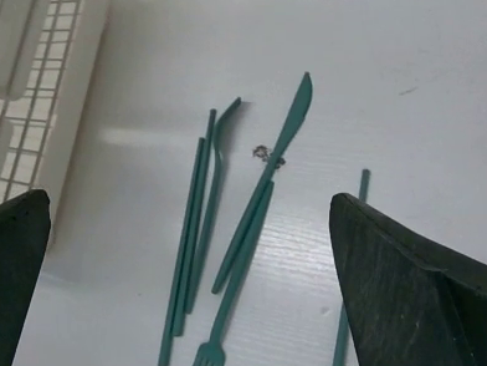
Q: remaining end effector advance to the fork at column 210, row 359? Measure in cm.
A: The approach-axis offset between the TCP and the fork at column 210, row 359 is 3 cm.
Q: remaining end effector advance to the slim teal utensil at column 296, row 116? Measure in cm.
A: The approach-axis offset between the TCP and the slim teal utensil at column 296, row 116 is 18 cm.
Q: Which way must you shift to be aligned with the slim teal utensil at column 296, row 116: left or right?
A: Relative to the gripper, the slim teal utensil at column 296, row 116 is on the right.
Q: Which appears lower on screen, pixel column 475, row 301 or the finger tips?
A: Pixel column 475, row 301 is lower in the 2D image.
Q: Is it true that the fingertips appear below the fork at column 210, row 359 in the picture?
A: No.
